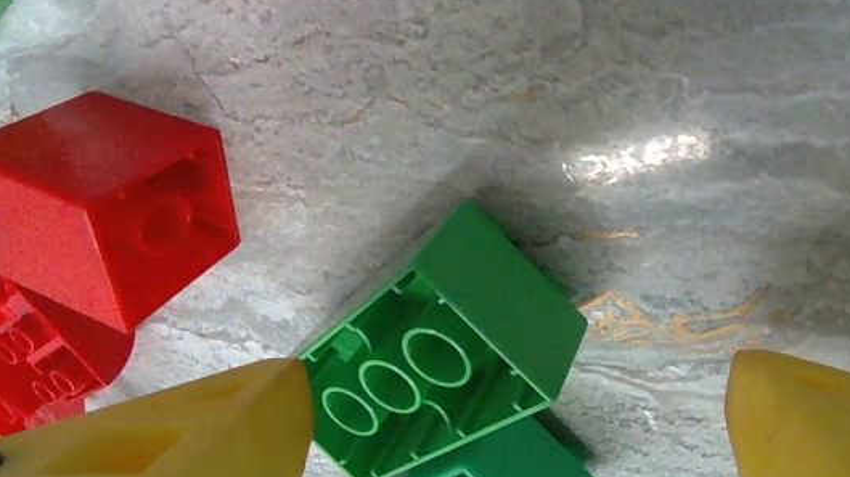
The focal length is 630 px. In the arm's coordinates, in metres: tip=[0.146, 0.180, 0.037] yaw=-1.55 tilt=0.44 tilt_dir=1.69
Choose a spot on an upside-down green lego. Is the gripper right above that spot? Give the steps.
Upside-down green lego: pixel (455, 350)
Spot straight below the gripper: (539, 351)
Error right in the image ≈ -0.017 m
Error up in the image ≈ -0.008 m
Image right, in the arm's axes = (cos(yaw), sin(yaw)) = (cos(-1.55), sin(-1.55)) = (0.021, -1.000)
Image up, in the arm's axes = (-sin(yaw), cos(yaw)) = (1.000, 0.021)
Move = error right × image right + error up × image up = -0.017 × (0.021, -1.000) + (-0.008) × (1.000, 0.021) = (-0.008, 0.017) m
Goal = tip + move = (0.146, 0.180) + (-0.008, 0.017) = (0.138, 0.197) m
Length of the move = √((-0.008)² + 0.017²) = 0.019 m
Lined up (within 0.02 m)? 0.019 < 0.02, so yes
